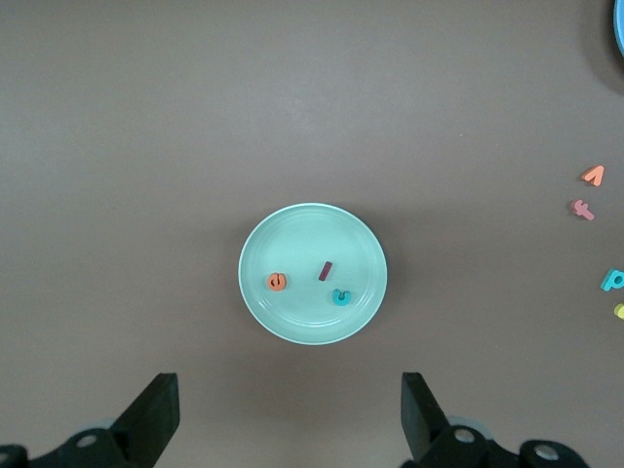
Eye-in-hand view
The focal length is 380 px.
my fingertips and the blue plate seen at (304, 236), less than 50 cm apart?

Yes.

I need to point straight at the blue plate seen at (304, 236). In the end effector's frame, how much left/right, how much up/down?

Left by 0.4 cm / up by 3.4 cm.

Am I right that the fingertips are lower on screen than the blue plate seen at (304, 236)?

Yes.

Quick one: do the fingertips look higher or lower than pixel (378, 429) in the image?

Higher.

